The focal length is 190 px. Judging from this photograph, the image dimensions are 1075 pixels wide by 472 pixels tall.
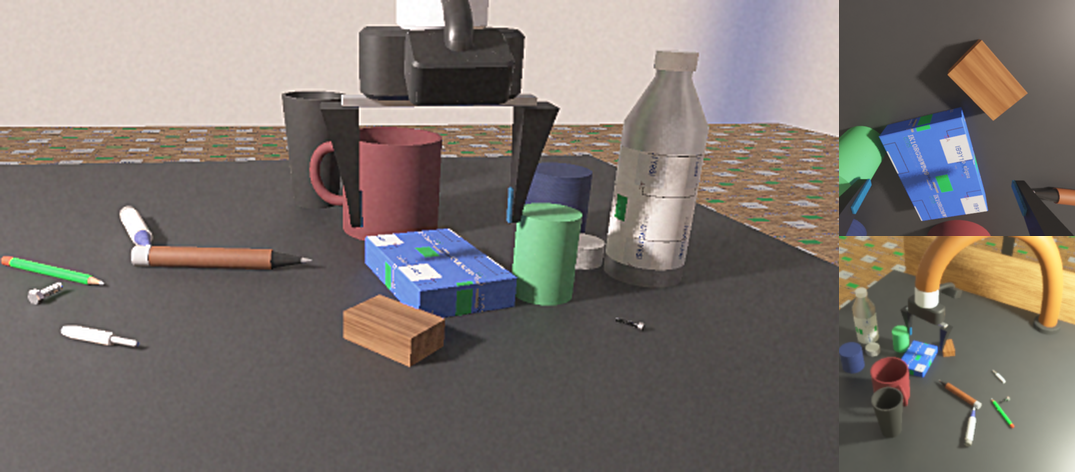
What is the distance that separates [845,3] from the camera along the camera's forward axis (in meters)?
0.137

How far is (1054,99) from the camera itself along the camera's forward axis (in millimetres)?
169

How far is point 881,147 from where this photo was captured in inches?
7.04

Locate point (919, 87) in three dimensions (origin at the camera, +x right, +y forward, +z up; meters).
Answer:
(-0.034, 0.165, 0.027)

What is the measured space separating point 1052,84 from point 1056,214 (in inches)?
6.44

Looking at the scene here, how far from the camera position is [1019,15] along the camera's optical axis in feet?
0.463

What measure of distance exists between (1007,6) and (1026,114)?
0.091 metres

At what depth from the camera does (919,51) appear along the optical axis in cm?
15.2

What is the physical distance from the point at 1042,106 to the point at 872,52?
0.155m

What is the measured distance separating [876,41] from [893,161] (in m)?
0.104

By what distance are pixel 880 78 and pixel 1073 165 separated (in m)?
0.209

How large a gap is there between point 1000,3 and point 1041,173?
0.554ft

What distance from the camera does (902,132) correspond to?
15.7 centimetres

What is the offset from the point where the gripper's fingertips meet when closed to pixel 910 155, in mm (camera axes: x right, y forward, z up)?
(-30, 32, 12)

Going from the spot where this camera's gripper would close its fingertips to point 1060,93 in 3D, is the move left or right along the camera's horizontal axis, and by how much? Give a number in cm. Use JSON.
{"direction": "right", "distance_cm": 10.2}

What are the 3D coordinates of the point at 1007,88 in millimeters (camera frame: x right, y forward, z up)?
(38, 146, 22)

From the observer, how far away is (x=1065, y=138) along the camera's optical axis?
0.186 meters

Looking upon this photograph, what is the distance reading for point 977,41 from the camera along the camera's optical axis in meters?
0.147

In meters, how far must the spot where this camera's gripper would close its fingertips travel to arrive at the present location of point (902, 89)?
0.087

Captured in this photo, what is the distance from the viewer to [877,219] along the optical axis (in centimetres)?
24.1

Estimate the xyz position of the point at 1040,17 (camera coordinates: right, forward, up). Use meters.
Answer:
(0.062, 0.142, 0.074)
